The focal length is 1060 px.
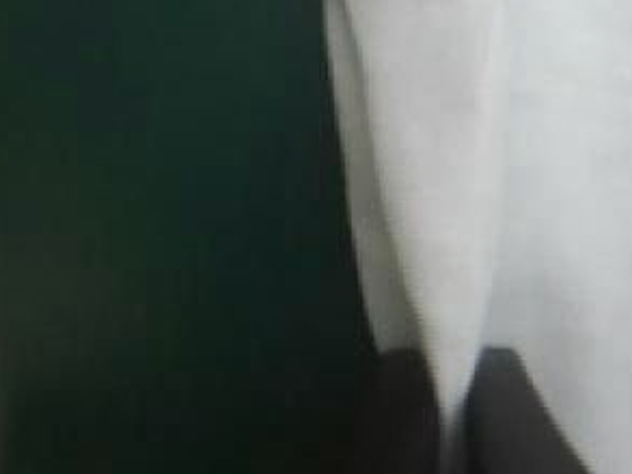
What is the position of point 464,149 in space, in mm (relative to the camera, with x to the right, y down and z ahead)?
(17, -10, 120)

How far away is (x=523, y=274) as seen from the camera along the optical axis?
0.400ft

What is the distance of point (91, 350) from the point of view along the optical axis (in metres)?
0.131

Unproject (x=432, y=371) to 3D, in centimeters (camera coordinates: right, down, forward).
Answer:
(1.2, 1.4, 11.0)

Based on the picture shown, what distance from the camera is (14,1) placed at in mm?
130

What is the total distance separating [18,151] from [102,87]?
0.49 inches

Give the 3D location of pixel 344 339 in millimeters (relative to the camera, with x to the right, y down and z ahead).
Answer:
(3, 12, 127)

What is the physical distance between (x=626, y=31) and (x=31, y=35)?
0.231 feet

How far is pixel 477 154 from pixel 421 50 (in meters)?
0.014

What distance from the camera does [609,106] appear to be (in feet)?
0.402

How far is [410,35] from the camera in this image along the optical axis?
0.120 m

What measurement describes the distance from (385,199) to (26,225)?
4.3 cm

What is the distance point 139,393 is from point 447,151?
4.6 centimetres

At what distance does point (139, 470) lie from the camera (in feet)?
0.432

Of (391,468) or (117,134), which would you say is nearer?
(391,468)

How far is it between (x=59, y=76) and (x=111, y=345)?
0.033m

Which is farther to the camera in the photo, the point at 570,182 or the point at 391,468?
the point at 570,182

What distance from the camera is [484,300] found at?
12.0cm

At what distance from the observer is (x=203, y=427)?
13.0 centimetres

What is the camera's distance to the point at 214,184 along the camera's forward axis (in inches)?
5.01
